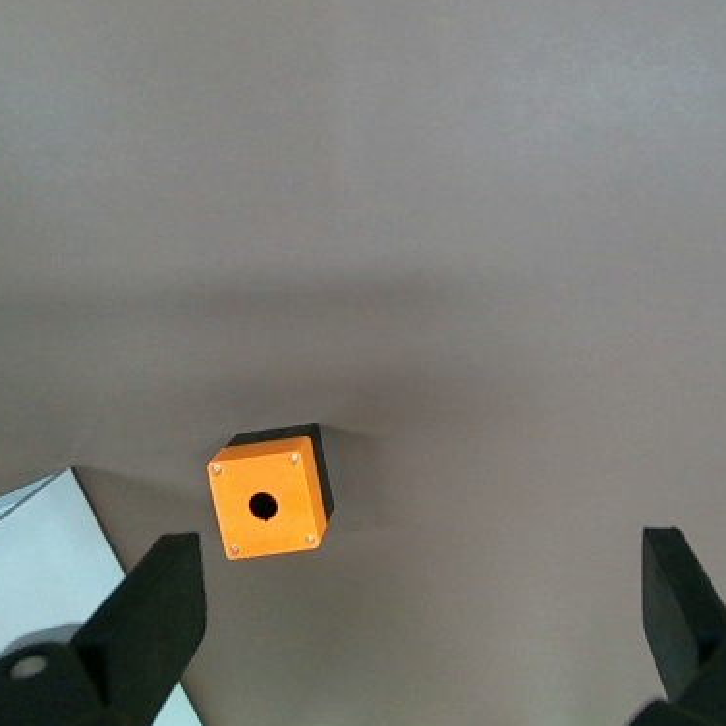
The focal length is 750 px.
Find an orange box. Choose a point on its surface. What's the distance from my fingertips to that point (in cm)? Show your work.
Where the fingertips would meet: pixel (422, 543), depth ≈ 16.4 cm
Orange box: pixel (271, 495), depth ≈ 55.5 cm
Forward = object depth − fingertip depth = 55.5 − 16.4 = 39.1 cm
Right of the fingertips ≈ -13.9 cm
Down from the fingertips ≈ 10.7 cm
Distance = √(forward² + right² + down²) = √(39.1² + (-13.9)² + 10.7²) = 42.9 cm
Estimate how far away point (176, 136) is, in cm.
57.7
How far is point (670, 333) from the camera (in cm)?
59.2
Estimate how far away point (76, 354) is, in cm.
60.3
